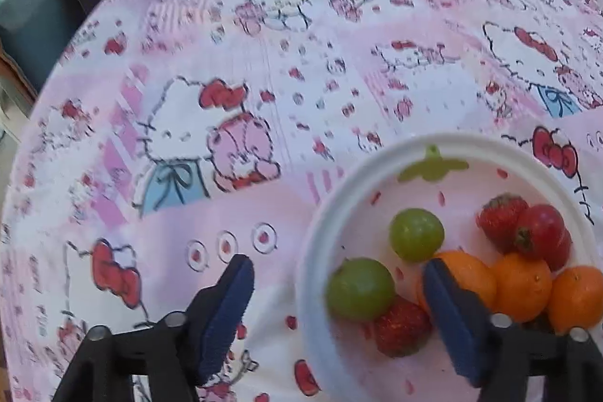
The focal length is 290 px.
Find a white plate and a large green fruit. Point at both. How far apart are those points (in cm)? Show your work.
White plate: pixel (431, 149), depth ≈ 18.1 cm
Large green fruit: pixel (360, 295), depth ≈ 13.3 cm
Gap in the image plane ≈ 9.0 cm
Depth gap = 18.1 − 13.3 = 4.8 cm
Distance = √(gap in the image plane² + depth gap²) = √(9.0² + 4.8²) = 10.2 cm
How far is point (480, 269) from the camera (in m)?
0.128
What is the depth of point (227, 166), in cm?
17.2
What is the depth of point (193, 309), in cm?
7.7
